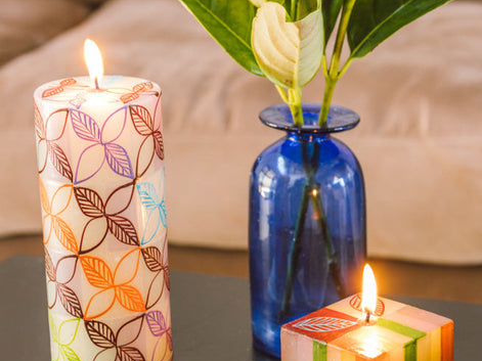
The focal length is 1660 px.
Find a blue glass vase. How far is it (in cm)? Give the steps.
Pixel: (304, 221)
Opposite edges: (279, 356), (318, 106)
Apparent size = sqrt((318 - 279)^2 + (356 - 106)^2) = 253 px
Actual size: about 16.8 cm
Depth = focal length * actual size / apparent size = 1660 * 16.8 / 253 = 110.2 cm
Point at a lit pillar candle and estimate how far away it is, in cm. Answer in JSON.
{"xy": [104, 246], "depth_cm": 96.2}
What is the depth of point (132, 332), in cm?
98.1
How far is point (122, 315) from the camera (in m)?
0.97
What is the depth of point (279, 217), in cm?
110.1
